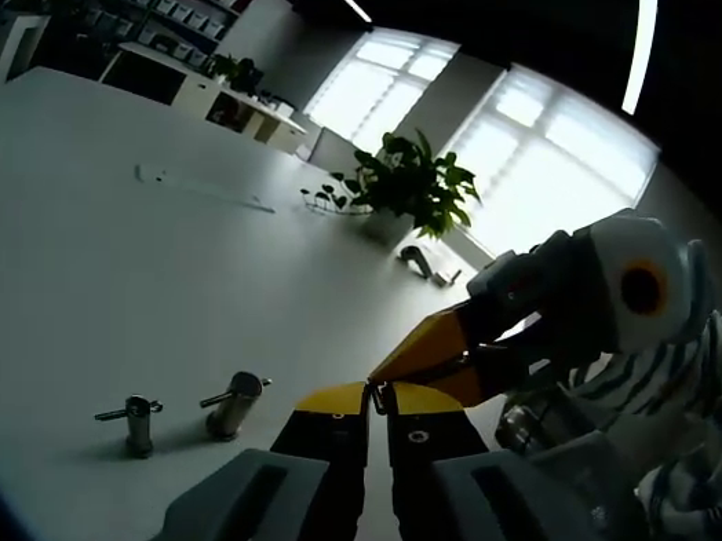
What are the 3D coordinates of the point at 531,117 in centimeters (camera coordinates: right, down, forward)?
(156.3, -139.8, 207.8)

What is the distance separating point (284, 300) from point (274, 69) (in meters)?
5.567

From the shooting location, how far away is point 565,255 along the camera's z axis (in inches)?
5.09

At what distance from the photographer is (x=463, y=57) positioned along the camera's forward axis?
2.397 meters

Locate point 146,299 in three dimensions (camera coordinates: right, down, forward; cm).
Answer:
(-19.6, 2.9, 21.3)

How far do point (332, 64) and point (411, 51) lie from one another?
4.394 feet

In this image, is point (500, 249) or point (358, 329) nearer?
point (358, 329)

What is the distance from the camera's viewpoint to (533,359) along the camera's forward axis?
0.407 feet

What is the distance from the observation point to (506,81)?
2196mm

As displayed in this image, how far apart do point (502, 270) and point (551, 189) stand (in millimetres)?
2502

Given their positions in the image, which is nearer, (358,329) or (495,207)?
(358,329)

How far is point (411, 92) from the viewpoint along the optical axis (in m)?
2.896

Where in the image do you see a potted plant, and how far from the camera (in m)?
(411, 187), 0.817 m

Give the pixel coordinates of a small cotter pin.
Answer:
[380, 395]

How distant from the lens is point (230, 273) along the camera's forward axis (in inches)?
13.03

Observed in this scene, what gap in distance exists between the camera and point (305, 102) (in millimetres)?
3831

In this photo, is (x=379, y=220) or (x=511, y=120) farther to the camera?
(x=511, y=120)

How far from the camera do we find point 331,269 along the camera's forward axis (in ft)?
1.719

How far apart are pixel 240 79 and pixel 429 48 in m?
2.365
